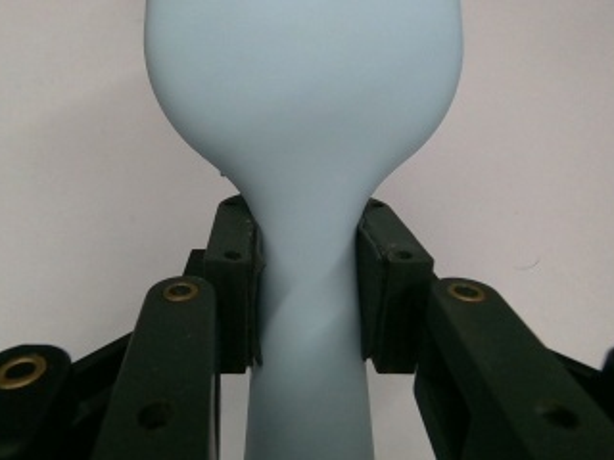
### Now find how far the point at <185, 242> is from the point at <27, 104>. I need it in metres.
0.121 m

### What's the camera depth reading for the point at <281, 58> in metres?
0.078 m

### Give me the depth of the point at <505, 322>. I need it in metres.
0.069 m

